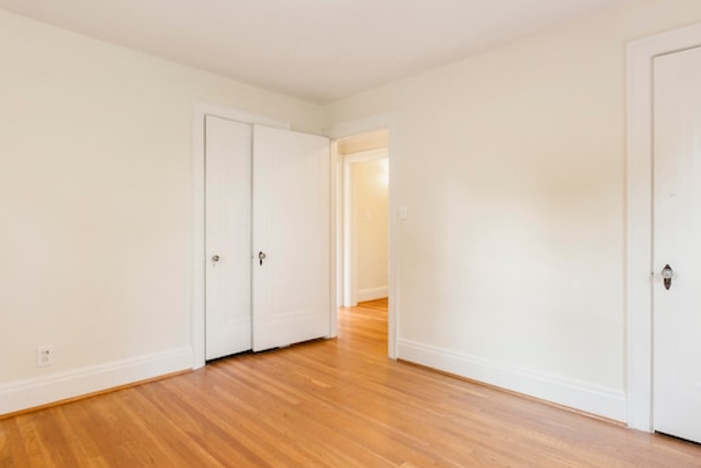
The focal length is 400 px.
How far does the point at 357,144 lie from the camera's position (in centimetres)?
562

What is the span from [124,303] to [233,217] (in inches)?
43.1

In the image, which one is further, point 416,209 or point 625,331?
point 416,209

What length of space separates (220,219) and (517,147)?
2.45 m

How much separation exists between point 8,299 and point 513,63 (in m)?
3.59

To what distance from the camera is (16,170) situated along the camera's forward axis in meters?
2.54

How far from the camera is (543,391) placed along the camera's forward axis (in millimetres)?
2644

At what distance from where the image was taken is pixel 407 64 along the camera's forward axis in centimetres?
319

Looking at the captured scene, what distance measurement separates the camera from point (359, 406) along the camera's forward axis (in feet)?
8.58

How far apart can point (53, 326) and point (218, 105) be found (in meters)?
2.05

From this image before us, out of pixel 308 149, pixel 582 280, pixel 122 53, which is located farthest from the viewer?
pixel 308 149

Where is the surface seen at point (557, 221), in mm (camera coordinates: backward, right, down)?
(-2578, 1342, -80)

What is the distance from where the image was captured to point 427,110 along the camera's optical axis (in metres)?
3.32

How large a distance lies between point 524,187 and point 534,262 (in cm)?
51

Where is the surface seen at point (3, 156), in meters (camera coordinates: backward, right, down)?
(-2.49, -2.09, -0.47)

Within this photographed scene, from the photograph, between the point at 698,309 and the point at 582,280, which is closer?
the point at 698,309

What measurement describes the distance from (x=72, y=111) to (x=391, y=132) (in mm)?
2369

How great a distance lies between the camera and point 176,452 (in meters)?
2.10

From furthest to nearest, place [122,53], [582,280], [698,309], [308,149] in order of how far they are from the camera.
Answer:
[308,149], [122,53], [582,280], [698,309]

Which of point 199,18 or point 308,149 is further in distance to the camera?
point 308,149

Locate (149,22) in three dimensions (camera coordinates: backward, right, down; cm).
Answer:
(-258, -126, -134)

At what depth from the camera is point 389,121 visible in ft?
11.8

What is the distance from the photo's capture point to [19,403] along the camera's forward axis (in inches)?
100
